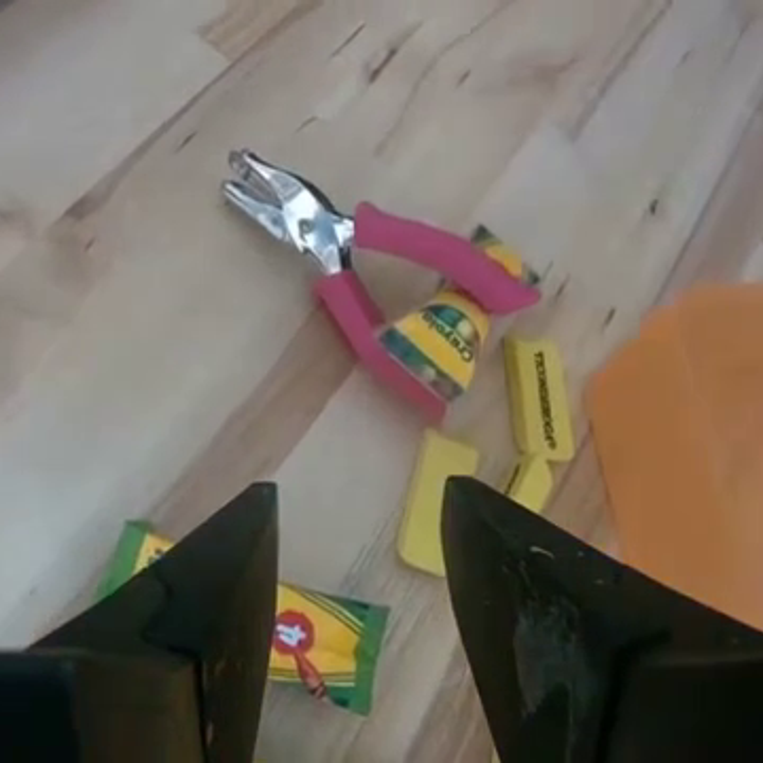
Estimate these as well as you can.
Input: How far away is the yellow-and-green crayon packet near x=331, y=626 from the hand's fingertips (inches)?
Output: 5.3
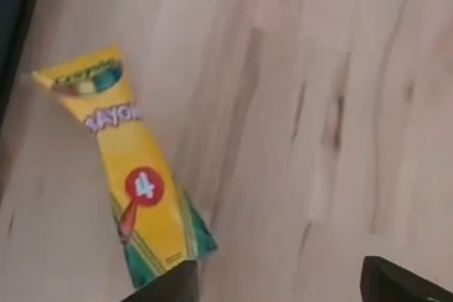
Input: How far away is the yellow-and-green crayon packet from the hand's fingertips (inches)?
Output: 2.4
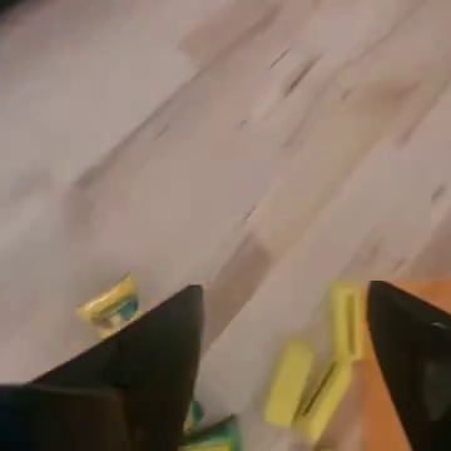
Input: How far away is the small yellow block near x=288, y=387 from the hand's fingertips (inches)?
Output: 7.2
